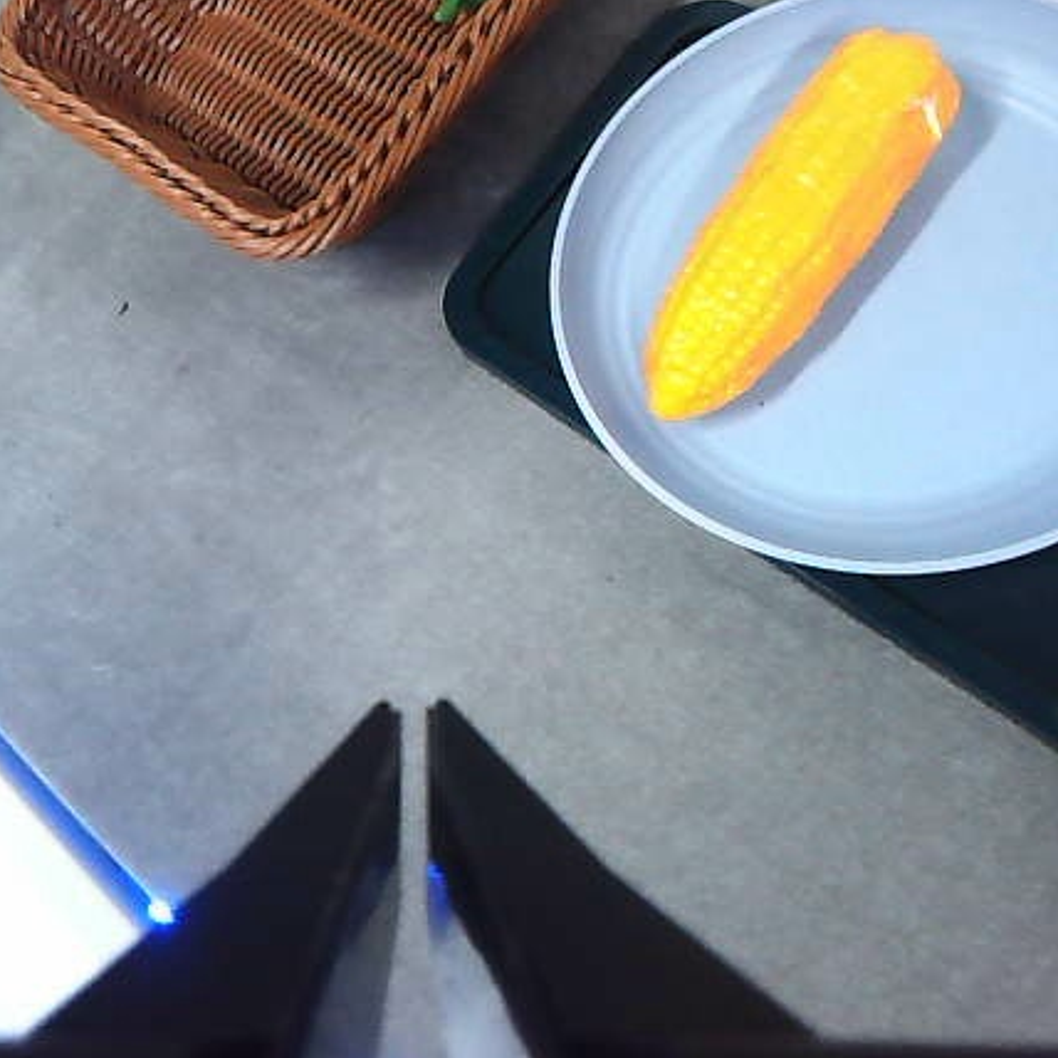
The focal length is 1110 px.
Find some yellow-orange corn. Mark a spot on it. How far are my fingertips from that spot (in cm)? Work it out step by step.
Where the fingertips would meet: at (416, 733), depth ~ 12.3 cm
Yellow-orange corn: at (814, 198), depth ~ 32.8 cm
Ahead = object depth - fingertip depth = 32.8 - 12.3 = 20.5 cm
Right of the fingertips ~ 11.8 cm
Down from the fingertips ~ -10.8 cm
Straight-line distance = sqrt(ahead**2 + right**2 + down**2) = sqrt(20.5**2 + 11.8**2 + (-10.8)**2) = 26.0 cm
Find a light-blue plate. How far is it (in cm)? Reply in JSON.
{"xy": [977, 401], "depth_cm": 33.6}
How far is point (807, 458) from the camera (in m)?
0.35
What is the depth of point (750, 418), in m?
0.36
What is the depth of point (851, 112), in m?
0.33
